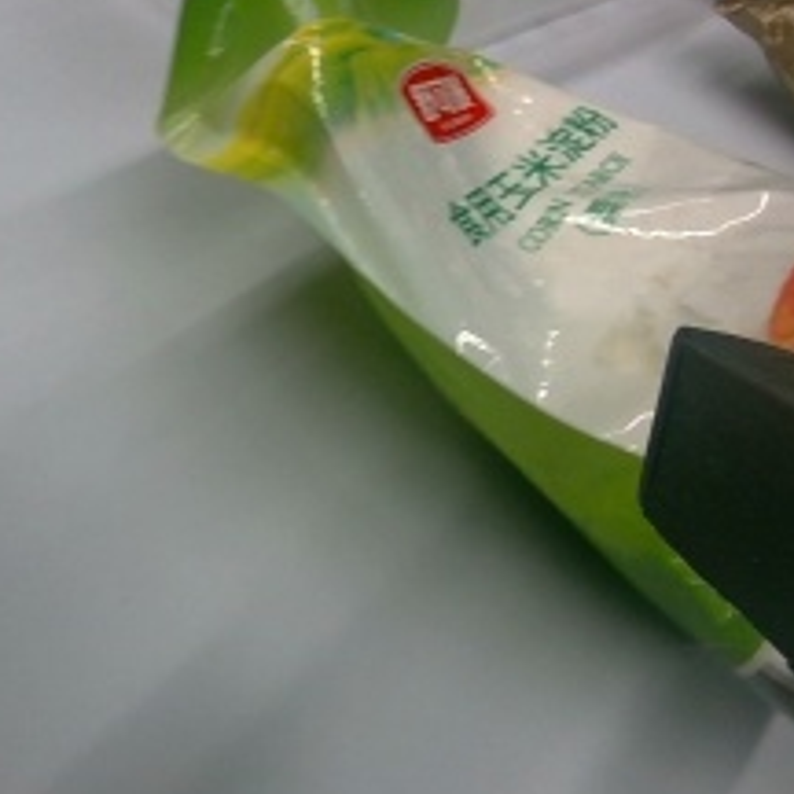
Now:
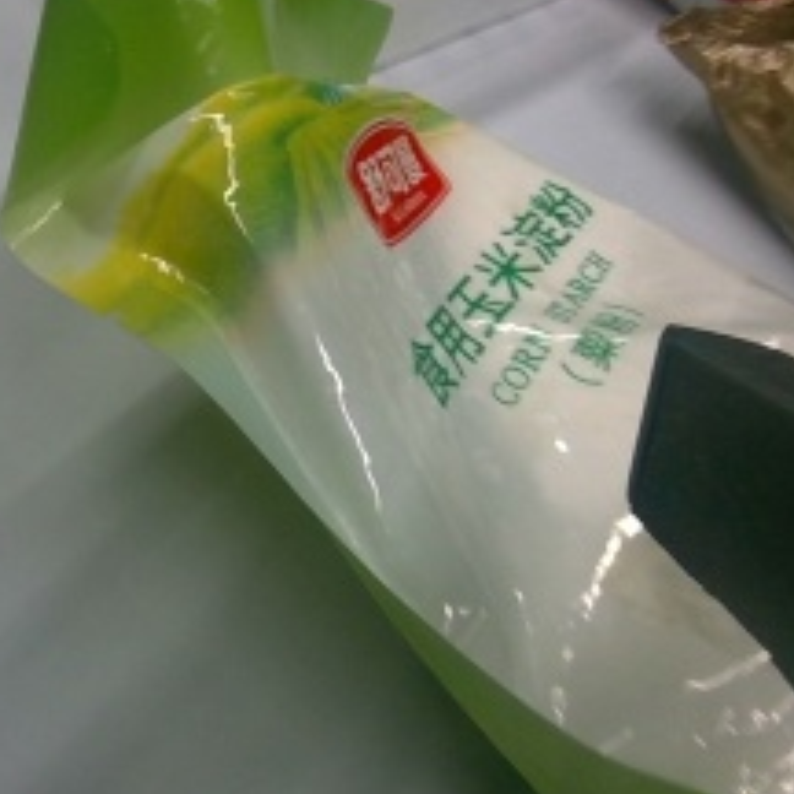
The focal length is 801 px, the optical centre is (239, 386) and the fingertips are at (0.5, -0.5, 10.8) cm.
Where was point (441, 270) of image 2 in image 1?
[481, 166]
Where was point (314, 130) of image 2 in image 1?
[372, 56]
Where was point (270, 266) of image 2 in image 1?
[336, 134]
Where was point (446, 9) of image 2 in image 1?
out of view
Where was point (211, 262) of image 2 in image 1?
[299, 140]
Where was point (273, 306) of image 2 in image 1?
[340, 161]
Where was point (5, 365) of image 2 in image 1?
[151, 263]
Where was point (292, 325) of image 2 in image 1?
[352, 172]
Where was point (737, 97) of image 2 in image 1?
[790, 50]
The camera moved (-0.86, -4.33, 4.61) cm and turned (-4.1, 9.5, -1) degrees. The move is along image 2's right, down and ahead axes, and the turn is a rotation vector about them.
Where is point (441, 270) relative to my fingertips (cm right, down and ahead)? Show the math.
In image 1: (481, 166)
Lens distortion: small
With the camera's turn undone = (481, 166) rotated by (4.1, -9.5, 1) degrees = (350, 115)
Shift in y = 115 − 270 = -155 px
Pixels from centre = 115 − 386 = -271 px
Depth = (focal length × move down − pixels from centre × move ahead) / shift = (801 × (-4.33) − (-271) × 4.61) / (-155) = (-3468.33 − (-1249.31)) / (-155) = -2219.02 / (-155) = 14.3 cm
Right of the camera = (x − centre x) × depth / focal length = (441 − 239) × 14.3 / 801 = 3.6 cm
Down from the camera = (y − centre y) × depth / focal length = (270 − 386) × 14.3 / 801 = -2.1 cm
Offset = (right, down, depth) − fingertips = (3.6, -2.1, 14.3) − (0.5, -0.5, 10.8) = (3.1, -1.6, 3.5) cm
Between the fingers? no
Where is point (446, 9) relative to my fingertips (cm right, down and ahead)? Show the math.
In image 1: out of view, so can't triangulate
Estimated depth ≈ 23.2 cm
Right of the camera = (x − centre x) × depth / focal length = (446 − 239) × 23.2 / 801 = 6.0 cm
Down from the camera = (y − centre y) × depth / focal length = (9 − 386) × 23.2 / 801 = -10.9 cm
Offset = (right, down, depth) − fingertips = (6.0, -10.9, 23.2) − (0.5, -0.5, 10.8) = (5.5, -10.4, 12.4) cm
Between the fingers? no
